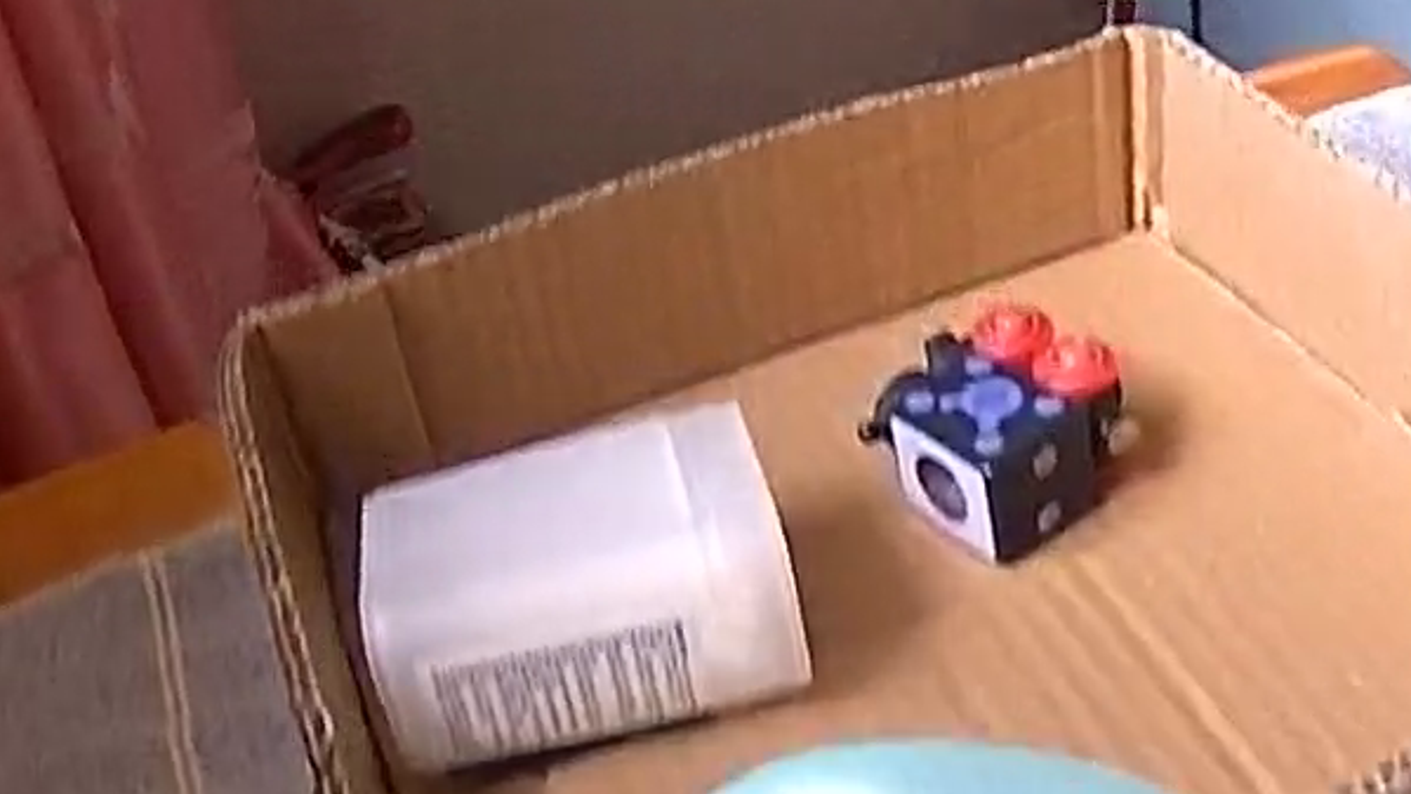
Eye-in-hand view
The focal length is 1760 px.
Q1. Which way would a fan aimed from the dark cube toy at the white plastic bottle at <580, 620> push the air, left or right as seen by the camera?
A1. left

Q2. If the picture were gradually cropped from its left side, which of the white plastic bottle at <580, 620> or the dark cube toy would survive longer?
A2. the dark cube toy

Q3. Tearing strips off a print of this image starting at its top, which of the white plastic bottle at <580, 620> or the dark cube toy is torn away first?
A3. the dark cube toy

